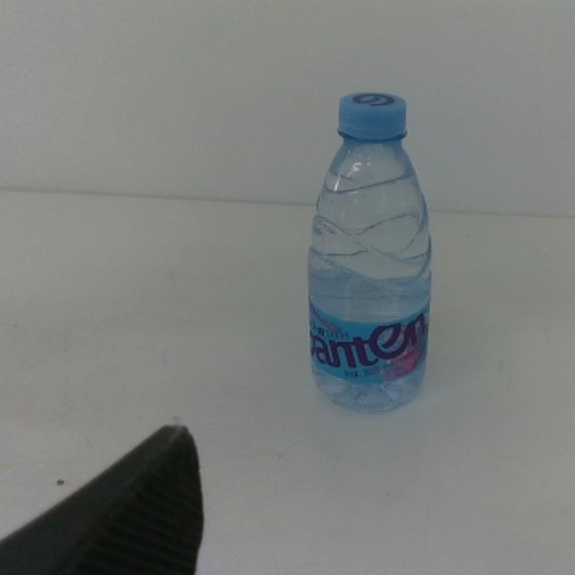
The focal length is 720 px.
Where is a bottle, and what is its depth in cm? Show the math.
Pixel: (371, 277)
Edge pixels: (369, 93), (369, 411)
Size in the image = 411 - 93 = 318 px
Actual size ≈ 16.6 cm
Distance from the camera = focal length × actual size / size in the image = 720 × 16.6 / 318 = 37.6 cm
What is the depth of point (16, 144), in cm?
63.7
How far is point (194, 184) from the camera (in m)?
0.649
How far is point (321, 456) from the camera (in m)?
0.363
